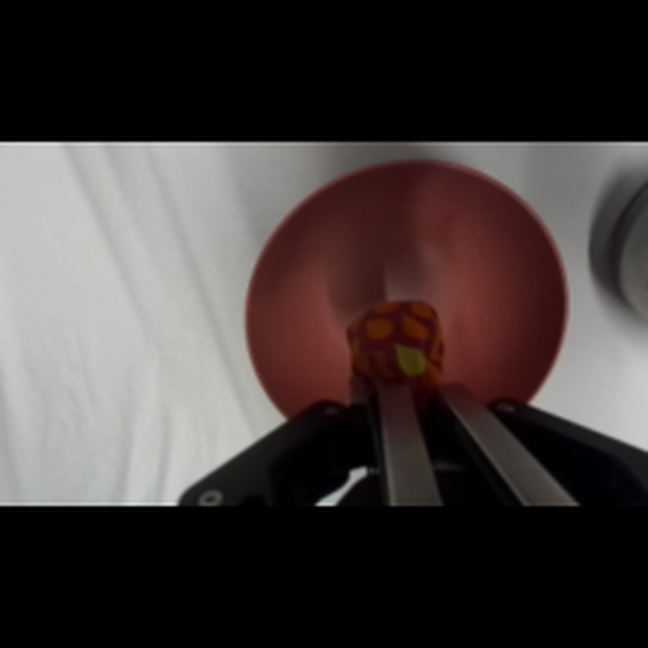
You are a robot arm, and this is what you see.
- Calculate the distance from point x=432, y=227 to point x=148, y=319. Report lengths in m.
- Approx. 0.211 meters
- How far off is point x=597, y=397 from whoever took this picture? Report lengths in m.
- Approx. 0.262 meters
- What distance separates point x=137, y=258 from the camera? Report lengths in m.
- Approx. 0.245 meters
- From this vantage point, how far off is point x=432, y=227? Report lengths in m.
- Approx. 0.221 meters
